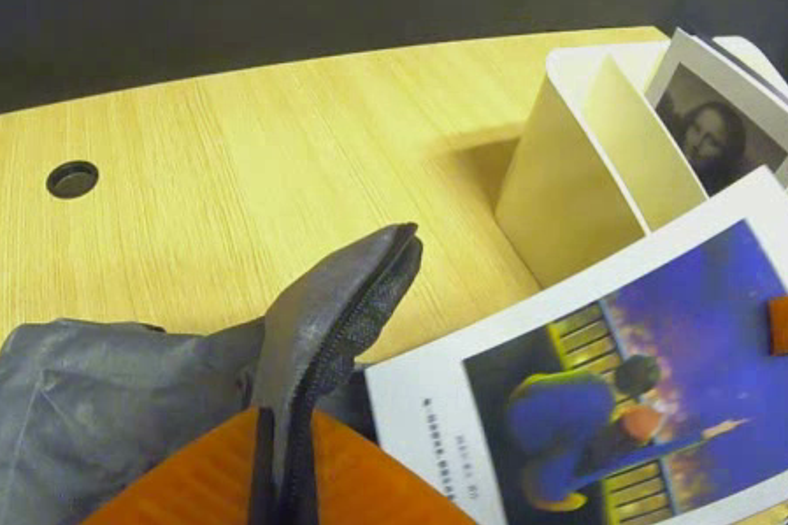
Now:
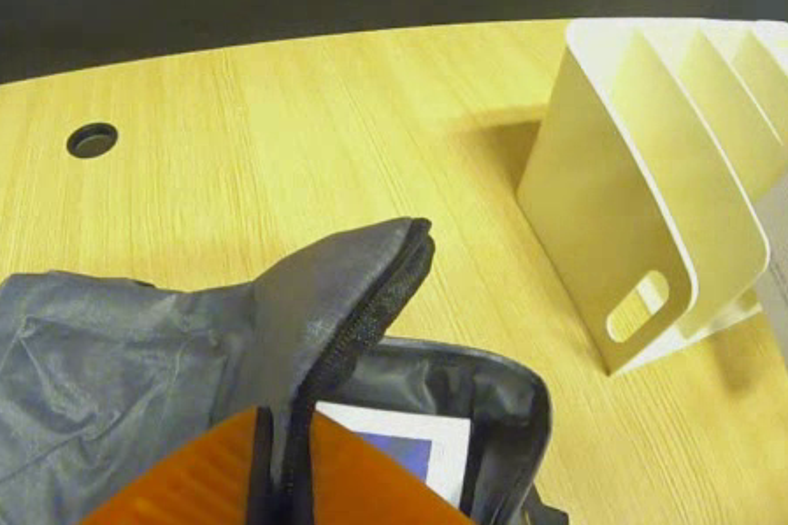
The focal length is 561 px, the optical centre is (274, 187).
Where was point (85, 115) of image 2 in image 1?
[61, 152]
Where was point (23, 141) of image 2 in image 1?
[0, 182]
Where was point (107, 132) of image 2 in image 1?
[87, 170]
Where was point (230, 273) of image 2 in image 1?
[233, 309]
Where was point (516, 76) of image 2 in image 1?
[484, 96]
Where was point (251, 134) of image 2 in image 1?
[234, 166]
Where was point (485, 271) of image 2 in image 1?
[472, 288]
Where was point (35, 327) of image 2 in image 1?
[56, 379]
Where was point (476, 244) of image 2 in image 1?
[461, 263]
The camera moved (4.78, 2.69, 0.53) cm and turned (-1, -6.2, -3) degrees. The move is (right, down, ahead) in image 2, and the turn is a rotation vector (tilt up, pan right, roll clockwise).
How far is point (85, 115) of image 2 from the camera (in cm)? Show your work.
Match in image 1: (61, 152)
Lens distortion: too large to triangulate
Estimated depth ≈ 61.7 cm
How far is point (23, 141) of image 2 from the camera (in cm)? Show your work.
Match in image 1: (0, 182)
Lens distortion: too large to triangulate
Estimated depth ≈ 59.1 cm
